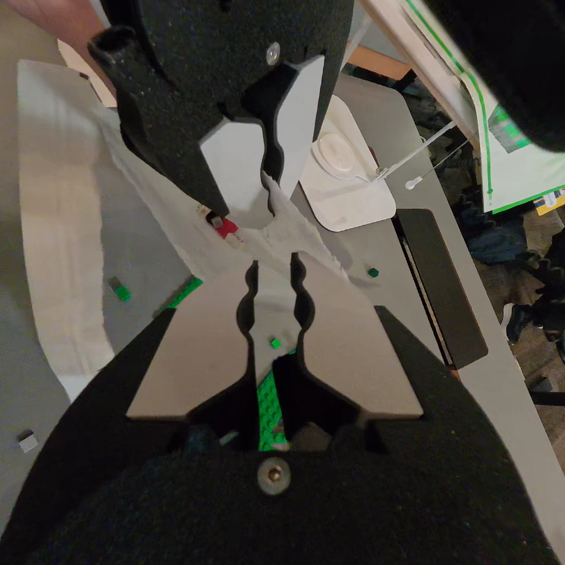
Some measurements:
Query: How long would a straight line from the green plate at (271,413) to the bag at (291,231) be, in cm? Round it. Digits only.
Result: 19
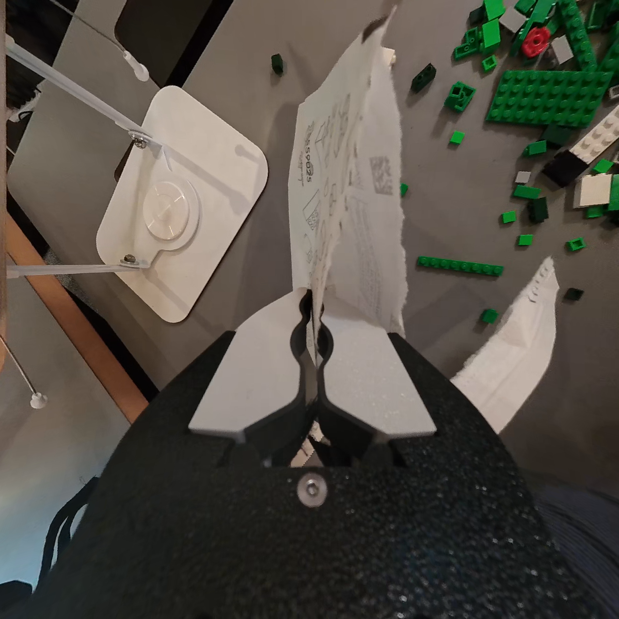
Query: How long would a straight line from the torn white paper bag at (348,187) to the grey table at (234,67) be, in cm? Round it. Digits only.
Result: 28
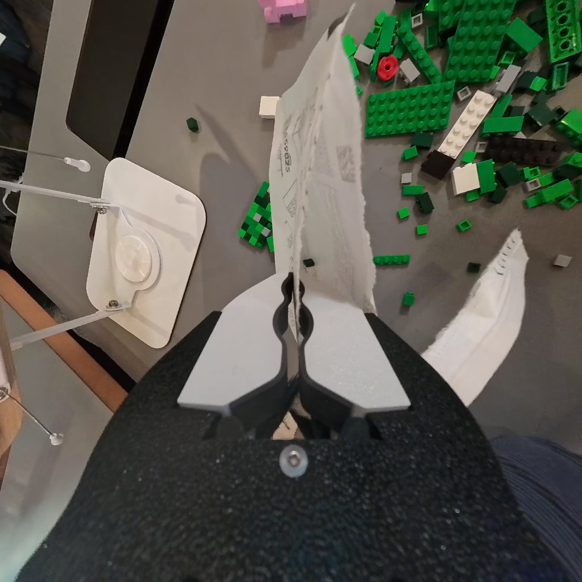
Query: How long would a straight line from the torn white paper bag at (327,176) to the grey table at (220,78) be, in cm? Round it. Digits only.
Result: 27
